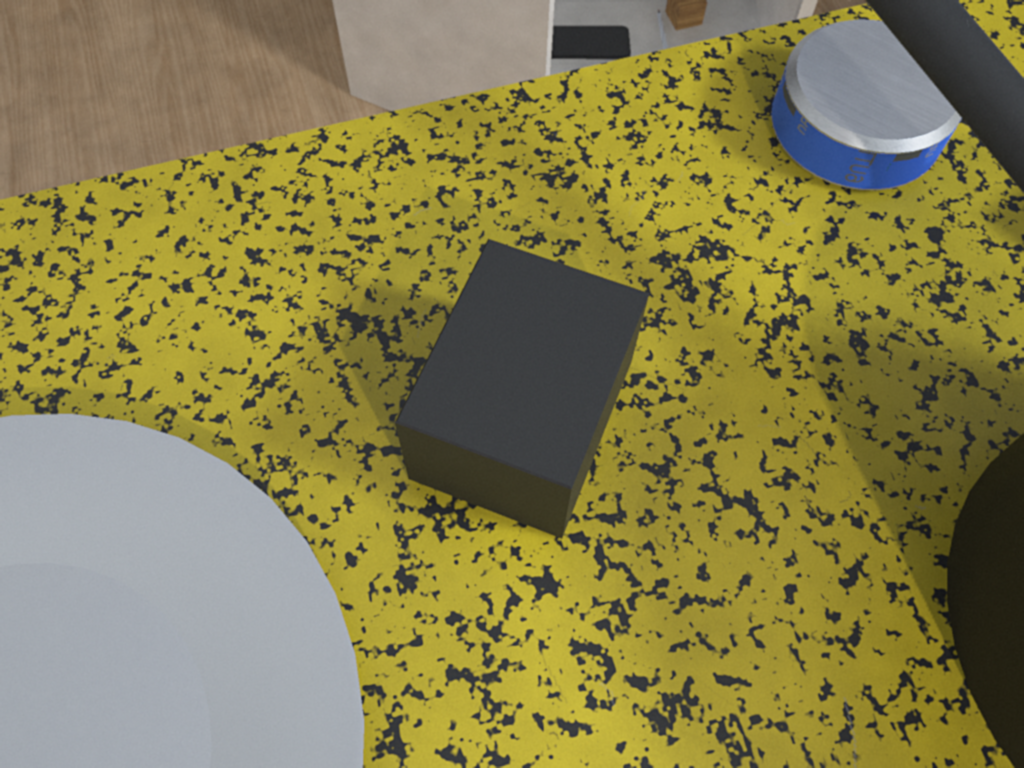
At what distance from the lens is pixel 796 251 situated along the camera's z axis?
43.9 centimetres

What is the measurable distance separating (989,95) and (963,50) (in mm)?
18

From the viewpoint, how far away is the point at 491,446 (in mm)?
330

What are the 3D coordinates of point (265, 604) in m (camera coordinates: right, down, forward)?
(-0.092, 0.082, 0.347)

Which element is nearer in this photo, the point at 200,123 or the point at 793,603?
the point at 793,603

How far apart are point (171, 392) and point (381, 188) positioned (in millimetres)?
139

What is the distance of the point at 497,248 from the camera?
0.368 metres

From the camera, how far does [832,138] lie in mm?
431

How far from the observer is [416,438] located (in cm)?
34.0

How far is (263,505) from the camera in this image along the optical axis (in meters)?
0.358

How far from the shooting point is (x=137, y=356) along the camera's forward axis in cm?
41.0

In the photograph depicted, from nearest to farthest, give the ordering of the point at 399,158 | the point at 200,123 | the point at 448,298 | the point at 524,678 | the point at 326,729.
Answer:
the point at 326,729
the point at 524,678
the point at 448,298
the point at 399,158
the point at 200,123

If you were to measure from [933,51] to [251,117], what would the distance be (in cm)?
133.6

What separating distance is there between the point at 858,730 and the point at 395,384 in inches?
8.93

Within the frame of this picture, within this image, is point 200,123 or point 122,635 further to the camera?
point 200,123

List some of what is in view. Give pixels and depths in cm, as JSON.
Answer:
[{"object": "can", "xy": [860, 108], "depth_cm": 43.4}]

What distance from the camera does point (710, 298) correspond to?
1.399ft

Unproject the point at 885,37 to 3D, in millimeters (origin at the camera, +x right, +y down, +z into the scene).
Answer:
(182, -169, 455)
